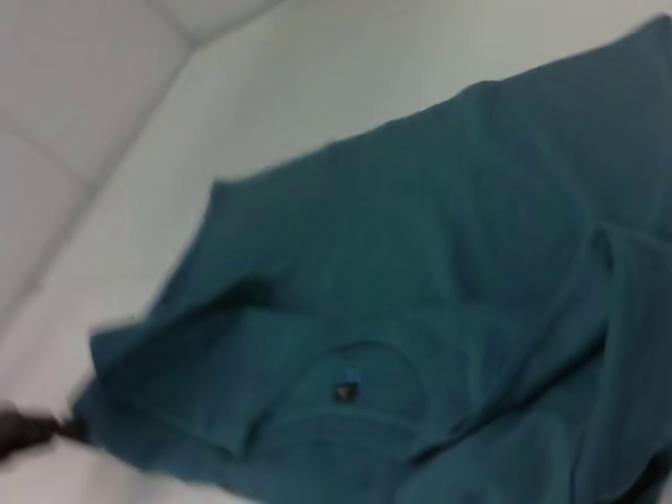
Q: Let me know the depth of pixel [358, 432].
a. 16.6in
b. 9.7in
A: a
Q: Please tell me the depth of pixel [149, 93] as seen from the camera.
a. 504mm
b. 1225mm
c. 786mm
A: b
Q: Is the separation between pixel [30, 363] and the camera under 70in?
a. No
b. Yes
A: b
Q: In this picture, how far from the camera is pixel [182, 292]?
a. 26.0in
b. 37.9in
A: a
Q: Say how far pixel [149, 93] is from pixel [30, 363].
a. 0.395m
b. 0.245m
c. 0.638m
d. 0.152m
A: c
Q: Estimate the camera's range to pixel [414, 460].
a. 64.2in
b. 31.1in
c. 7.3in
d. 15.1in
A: d
